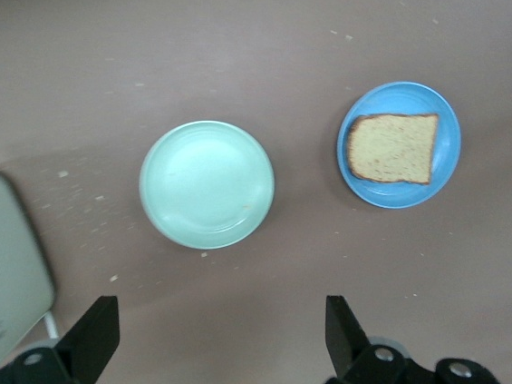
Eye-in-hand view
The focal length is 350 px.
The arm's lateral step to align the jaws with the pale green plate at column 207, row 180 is 5 centimetres to the left.
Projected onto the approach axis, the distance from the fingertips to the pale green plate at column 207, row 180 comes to 39 centimetres.
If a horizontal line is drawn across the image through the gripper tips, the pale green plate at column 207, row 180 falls above it.
